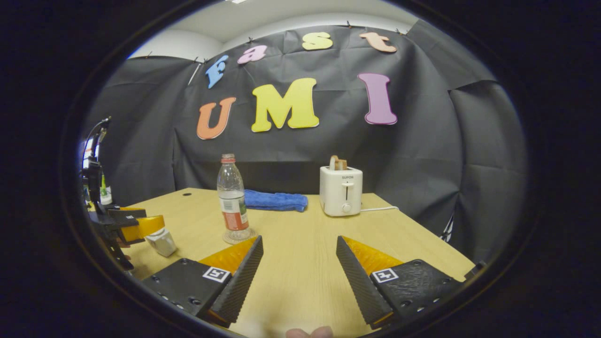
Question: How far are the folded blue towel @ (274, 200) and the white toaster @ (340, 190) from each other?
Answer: About 28.3 cm.

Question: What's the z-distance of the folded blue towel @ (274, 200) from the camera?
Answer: About 60.6 cm.

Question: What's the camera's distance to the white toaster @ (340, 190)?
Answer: About 45.9 cm.

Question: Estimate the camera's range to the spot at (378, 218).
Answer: About 44.9 cm.

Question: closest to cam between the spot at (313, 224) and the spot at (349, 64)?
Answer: The spot at (313, 224).

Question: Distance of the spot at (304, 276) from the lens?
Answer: About 21.7 cm.

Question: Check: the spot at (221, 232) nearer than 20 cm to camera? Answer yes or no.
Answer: No.

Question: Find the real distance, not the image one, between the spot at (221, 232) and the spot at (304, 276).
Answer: About 28.3 cm.

